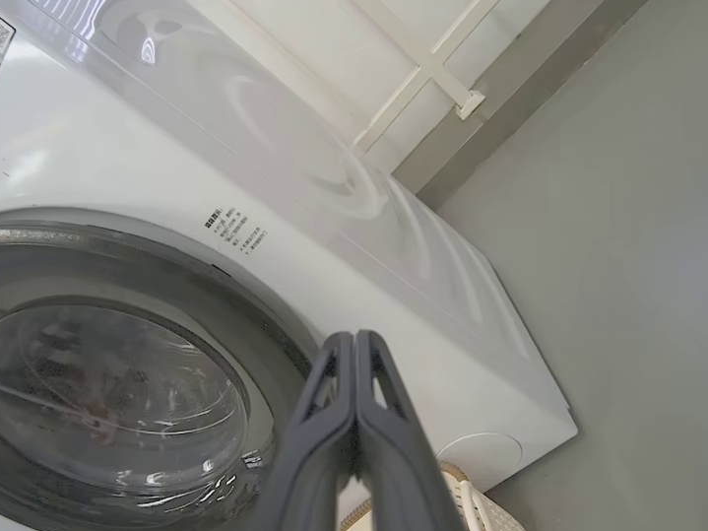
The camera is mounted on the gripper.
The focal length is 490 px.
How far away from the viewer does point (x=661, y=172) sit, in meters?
0.825m from the camera.
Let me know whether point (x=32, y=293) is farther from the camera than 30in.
no
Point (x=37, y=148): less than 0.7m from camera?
yes
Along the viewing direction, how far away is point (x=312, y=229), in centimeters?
Somewhere near 46.3cm.
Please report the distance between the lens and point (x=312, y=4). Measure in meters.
It's roughly 1.280m from the lens.
